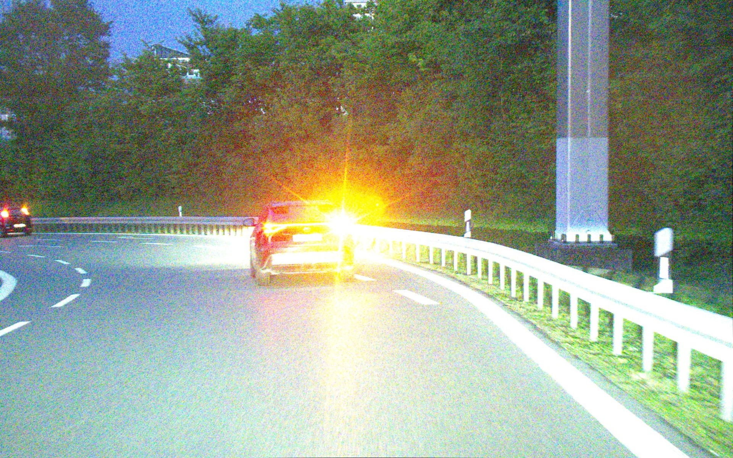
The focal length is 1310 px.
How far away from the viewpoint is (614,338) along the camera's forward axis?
1476 centimetres

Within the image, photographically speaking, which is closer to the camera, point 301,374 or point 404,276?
point 301,374

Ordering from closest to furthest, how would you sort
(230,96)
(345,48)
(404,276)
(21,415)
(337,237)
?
(21,415)
(337,237)
(404,276)
(345,48)
(230,96)

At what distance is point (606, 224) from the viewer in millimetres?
24384

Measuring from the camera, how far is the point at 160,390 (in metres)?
11.0

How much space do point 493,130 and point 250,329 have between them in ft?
74.8

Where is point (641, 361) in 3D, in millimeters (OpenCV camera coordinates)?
(2669, 1312, 12594)

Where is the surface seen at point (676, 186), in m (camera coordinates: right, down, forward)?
(5.86, -0.71, 24.54)

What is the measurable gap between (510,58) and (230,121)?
85.4ft

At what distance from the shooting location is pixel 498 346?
1402 centimetres

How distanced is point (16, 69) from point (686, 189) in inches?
2179

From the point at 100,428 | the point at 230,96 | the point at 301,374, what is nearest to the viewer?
the point at 100,428

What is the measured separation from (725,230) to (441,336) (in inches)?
390

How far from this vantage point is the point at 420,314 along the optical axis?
17.8 m

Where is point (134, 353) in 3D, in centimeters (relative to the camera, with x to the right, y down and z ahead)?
(-241, 135, 1373)

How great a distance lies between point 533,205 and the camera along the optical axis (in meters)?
33.9

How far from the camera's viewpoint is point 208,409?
9923mm

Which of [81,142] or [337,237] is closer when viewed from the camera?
[337,237]

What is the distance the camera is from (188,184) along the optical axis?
63.8 meters

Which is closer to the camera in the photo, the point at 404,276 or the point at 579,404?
the point at 579,404

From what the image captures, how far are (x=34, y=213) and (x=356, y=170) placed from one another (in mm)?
21587

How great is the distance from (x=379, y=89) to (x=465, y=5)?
23.0 feet

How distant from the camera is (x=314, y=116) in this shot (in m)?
53.9
